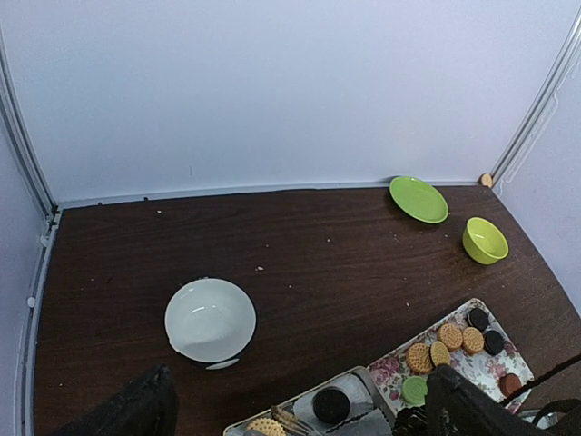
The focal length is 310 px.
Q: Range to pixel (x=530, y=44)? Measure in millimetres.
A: About 495 millimetres from the camera.
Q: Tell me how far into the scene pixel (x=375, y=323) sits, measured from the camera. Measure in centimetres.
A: 44.6 centimetres.
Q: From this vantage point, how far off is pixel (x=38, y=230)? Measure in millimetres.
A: Depth: 429 millimetres.
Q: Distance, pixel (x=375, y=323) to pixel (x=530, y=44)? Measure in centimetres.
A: Somewhere around 73.9 centimetres.
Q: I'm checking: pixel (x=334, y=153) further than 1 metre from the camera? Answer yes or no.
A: No.
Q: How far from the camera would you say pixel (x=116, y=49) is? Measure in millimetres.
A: It's roughly 337 millimetres from the lens.
